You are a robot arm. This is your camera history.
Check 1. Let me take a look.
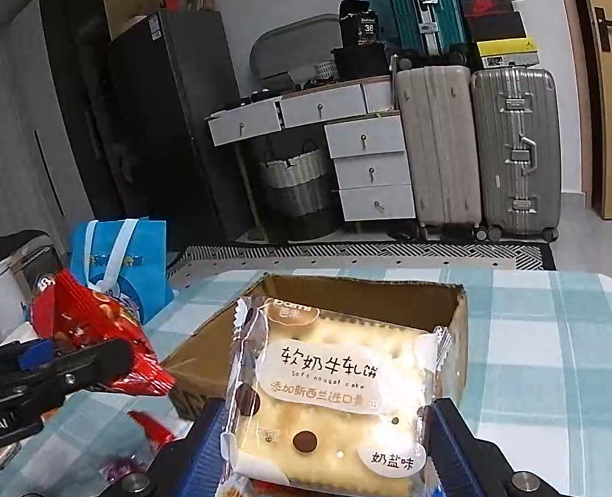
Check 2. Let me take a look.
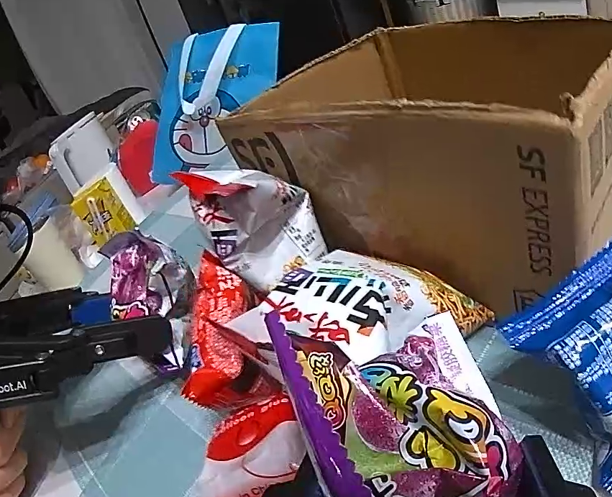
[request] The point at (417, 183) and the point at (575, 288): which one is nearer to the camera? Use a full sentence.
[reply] Comparing the point at (417, 183) and the point at (575, 288), the smaller distance from the camera belongs to the point at (575, 288).
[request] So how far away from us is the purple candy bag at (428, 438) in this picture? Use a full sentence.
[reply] The purple candy bag at (428, 438) sits 94 mm from the camera.
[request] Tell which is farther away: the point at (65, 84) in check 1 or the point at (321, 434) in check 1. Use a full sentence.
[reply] Between the point at (65, 84) in check 1 and the point at (321, 434) in check 1, the more distant from the lens is the point at (65, 84) in check 1.
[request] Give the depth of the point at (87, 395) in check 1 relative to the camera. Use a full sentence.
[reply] Measured from the camera, the point at (87, 395) in check 1 is 428 mm away.
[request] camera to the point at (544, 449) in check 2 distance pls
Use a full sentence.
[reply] Seen from the camera, the point at (544, 449) in check 2 lies at a depth of 88 mm.
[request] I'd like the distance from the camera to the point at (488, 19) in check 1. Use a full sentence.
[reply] Relative to the camera, the point at (488, 19) in check 1 sits at a depth of 1313 mm.
